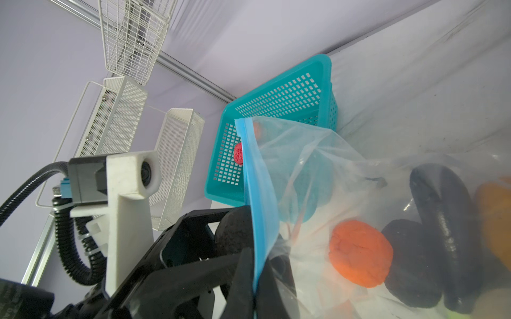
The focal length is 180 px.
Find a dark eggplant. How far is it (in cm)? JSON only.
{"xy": [412, 284], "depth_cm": 17.6}
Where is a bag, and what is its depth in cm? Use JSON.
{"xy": [437, 253], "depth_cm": 17.6}
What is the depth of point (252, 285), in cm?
7.0
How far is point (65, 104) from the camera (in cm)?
46.9
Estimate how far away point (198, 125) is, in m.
0.545
